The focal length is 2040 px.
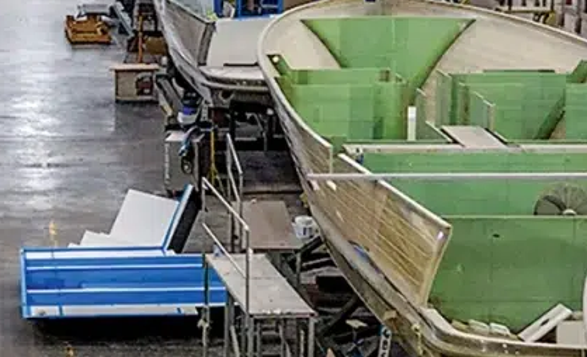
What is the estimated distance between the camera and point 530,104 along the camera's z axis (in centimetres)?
1837

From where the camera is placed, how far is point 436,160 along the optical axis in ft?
51.5

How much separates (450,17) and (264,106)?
2419mm

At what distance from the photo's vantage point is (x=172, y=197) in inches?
888

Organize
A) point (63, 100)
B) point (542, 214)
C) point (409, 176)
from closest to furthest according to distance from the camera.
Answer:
point (409, 176) → point (542, 214) → point (63, 100)

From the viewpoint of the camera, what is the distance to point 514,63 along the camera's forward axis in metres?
20.1

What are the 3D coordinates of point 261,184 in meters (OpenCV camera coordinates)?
(-0.33, 0.07, 21.26)

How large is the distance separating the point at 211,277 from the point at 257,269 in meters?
2.46

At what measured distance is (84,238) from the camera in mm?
18820

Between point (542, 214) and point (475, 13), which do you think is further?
point (475, 13)

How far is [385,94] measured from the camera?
60.9 feet

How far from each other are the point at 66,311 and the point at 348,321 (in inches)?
93.6

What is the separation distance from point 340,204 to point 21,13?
21.2 m

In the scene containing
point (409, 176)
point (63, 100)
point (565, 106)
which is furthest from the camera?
point (63, 100)

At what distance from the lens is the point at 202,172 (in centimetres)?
2263

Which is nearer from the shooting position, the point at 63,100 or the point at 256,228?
the point at 256,228

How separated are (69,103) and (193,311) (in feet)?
38.2

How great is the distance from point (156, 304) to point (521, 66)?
4.86 meters

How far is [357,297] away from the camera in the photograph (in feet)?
54.1

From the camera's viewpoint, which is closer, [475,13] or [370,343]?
[370,343]

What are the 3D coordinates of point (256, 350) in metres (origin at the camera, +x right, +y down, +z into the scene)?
(-0.26, 1.21, 14.36)

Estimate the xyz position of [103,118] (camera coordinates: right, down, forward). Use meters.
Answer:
(-2.57, -0.81, 27.46)

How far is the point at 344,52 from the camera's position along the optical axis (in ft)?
68.3
